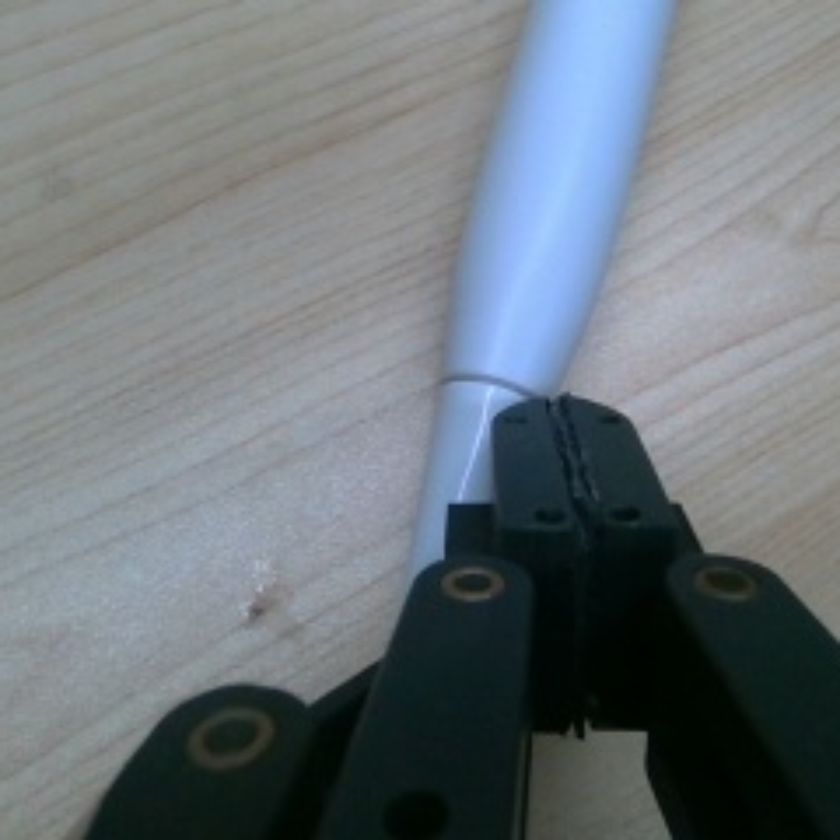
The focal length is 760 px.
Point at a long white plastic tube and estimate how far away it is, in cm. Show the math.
Pixel: (586, 68)
Edge pixels: (459, 261), (593, 300)
Size in the image = √((593 - 459)² + (300 - 261)²) = 140 px
Real size ≈ 2.3 cm
Distance = focal length · real size / size in the image = 760 · 2.3 / 140 = 12.5 cm
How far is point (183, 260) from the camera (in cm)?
12.7
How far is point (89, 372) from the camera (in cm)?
12.1
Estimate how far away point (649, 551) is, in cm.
7.7
